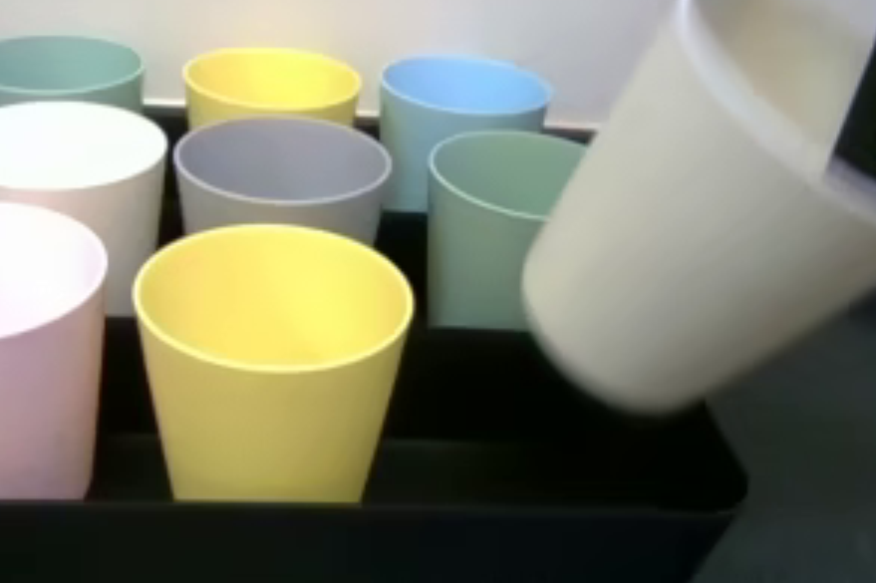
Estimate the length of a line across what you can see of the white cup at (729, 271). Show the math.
Real size ≈ 9.7 cm
Edge pixels: (648, 410), (863, 44)
Size in pixels = √((863 − 648)² + (410 − 44)²) = 424 px
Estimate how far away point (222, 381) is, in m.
0.238
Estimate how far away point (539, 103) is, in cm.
40.8
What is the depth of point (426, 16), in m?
0.452
